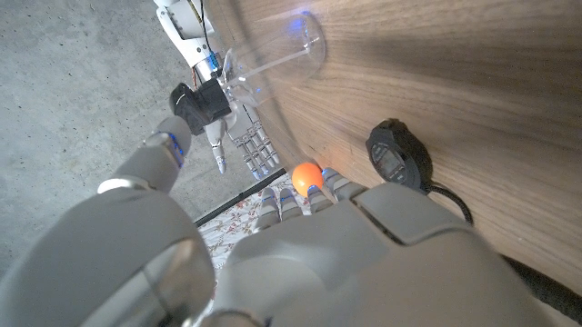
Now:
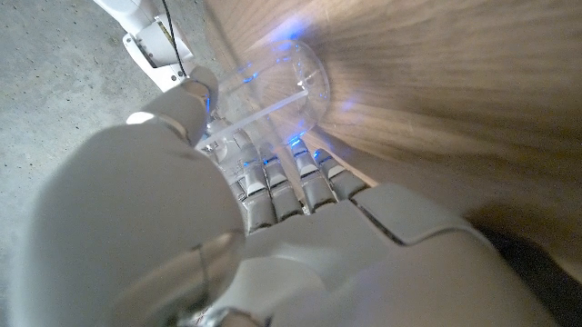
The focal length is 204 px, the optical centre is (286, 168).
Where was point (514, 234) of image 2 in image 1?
[402, 121]
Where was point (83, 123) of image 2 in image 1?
[76, 71]
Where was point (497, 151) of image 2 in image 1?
[396, 80]
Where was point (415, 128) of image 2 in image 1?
[369, 74]
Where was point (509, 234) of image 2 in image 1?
[401, 122]
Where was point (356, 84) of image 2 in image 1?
[343, 50]
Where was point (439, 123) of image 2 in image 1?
[378, 70]
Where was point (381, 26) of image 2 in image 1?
[357, 20]
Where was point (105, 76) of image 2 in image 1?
[100, 25]
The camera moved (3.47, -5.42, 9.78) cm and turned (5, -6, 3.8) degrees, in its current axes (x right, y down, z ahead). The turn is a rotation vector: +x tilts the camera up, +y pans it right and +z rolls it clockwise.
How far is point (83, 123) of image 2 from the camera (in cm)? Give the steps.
Same point in image 1: (76, 71)
Lens distortion: small, but non-square pixels can throw off triangulation
Depth ≈ 69.1 cm
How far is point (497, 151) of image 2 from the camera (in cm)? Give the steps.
Same point in image 1: (396, 80)
Lens distortion: small, but non-square pixels can throw off triangulation
Depth ≈ 6.8 cm
